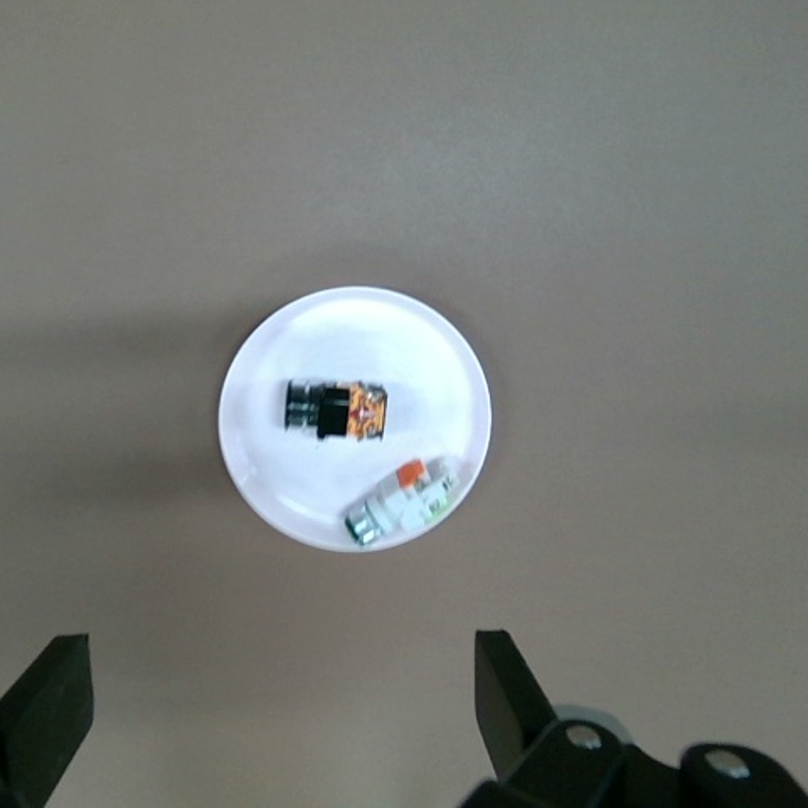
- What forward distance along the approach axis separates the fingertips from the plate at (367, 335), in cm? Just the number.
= 28.7
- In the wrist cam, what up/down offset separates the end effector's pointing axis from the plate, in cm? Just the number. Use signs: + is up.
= 7.5
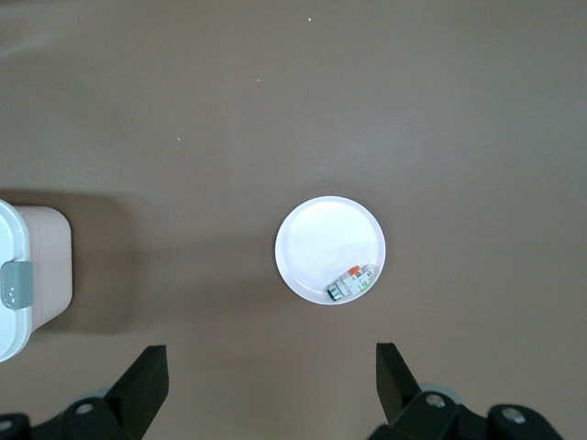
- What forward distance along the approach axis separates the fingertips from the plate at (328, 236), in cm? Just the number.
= 44.4
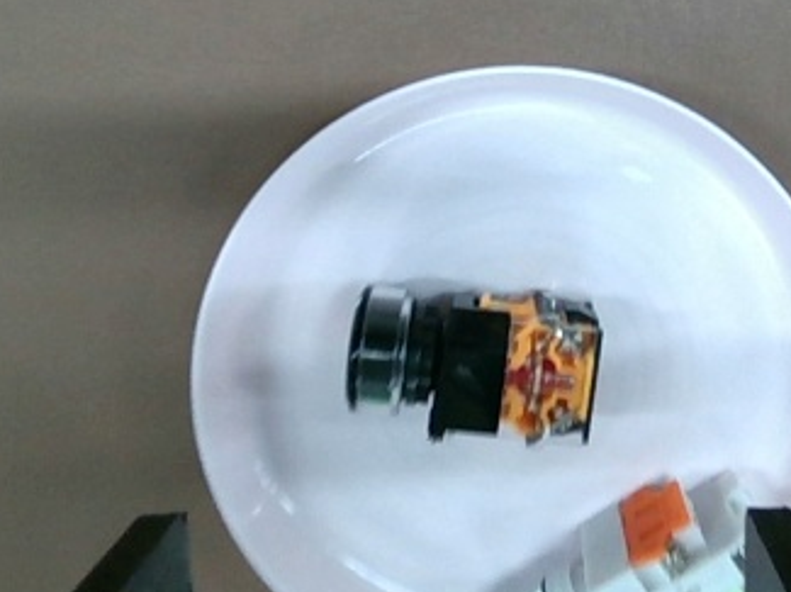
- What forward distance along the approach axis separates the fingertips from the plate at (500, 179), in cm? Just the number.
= 11.1
